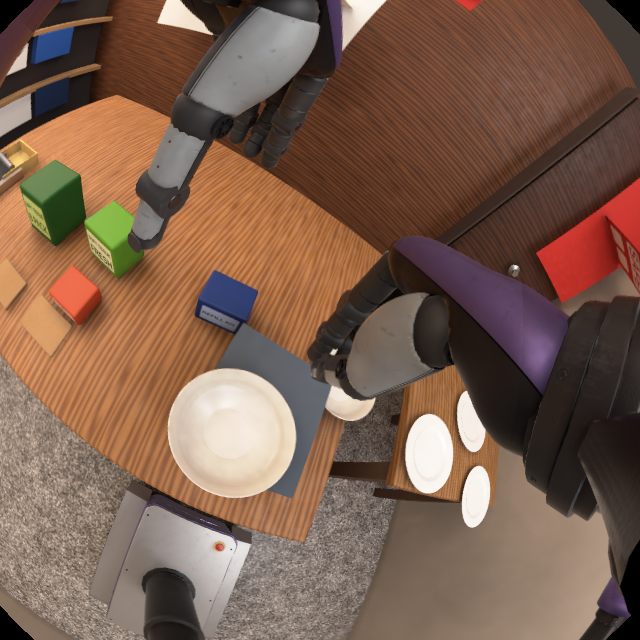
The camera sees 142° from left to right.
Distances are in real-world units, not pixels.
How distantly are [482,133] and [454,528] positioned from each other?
1.971 metres

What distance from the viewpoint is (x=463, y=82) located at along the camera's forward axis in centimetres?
64.1

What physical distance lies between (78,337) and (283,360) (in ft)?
1.546

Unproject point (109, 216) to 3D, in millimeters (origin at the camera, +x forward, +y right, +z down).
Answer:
(416, -477, -235)

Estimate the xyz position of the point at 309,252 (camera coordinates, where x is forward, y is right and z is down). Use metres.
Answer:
(0.874, -0.036, -0.234)

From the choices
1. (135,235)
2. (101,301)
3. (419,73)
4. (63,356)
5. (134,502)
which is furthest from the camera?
(419,73)

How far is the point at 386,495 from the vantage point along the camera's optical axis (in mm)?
1258

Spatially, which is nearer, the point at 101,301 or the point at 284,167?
the point at 101,301

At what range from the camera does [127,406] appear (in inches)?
15.96

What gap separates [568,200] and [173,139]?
1447 mm

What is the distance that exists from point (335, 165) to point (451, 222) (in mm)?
679

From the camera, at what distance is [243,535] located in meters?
0.804

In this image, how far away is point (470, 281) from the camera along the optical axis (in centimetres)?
10.6

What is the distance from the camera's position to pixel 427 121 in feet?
2.784

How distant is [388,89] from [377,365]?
1.253 m

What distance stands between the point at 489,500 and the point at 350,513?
0.807 metres

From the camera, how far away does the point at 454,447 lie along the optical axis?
2.516ft

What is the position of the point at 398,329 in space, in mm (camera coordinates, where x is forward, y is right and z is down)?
(129, 40, 5)

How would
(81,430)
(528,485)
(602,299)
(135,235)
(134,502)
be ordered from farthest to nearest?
1. (602,299)
2. (528,485)
3. (134,502)
4. (81,430)
5. (135,235)

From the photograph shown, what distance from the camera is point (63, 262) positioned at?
41.0cm

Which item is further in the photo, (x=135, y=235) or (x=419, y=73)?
(x=419, y=73)

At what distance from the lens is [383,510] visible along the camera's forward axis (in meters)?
1.326
